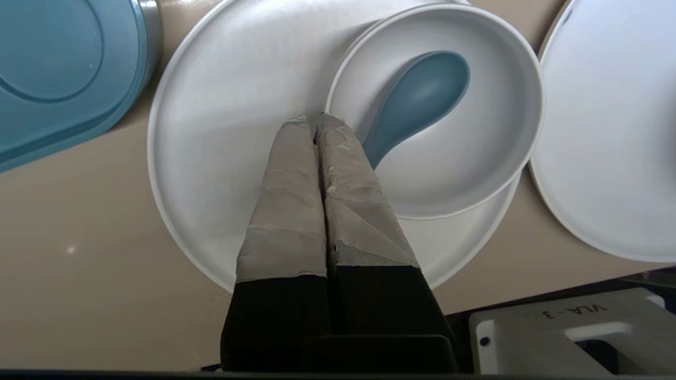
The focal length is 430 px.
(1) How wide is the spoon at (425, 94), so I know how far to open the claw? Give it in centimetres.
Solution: ~3.4 centimetres
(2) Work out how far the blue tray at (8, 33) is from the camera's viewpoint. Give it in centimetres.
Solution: ~23.3 centimetres
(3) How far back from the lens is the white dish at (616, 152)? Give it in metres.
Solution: ~0.287 metres
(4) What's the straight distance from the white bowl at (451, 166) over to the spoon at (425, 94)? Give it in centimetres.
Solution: ~5.0 centimetres
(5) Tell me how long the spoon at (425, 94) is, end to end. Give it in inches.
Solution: ~2.6 inches
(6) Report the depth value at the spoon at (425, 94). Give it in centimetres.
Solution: ~24.4 centimetres
